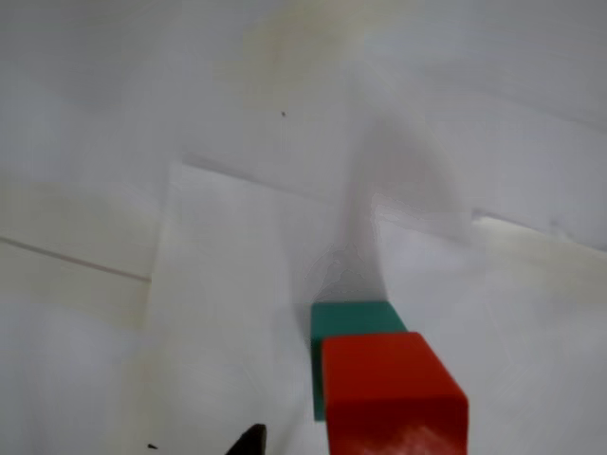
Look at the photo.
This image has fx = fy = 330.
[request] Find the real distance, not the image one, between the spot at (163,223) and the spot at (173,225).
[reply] 0.7 centimetres
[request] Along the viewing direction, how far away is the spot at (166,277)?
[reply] 22.1 centimetres
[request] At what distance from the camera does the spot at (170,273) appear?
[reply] 22.1 centimetres
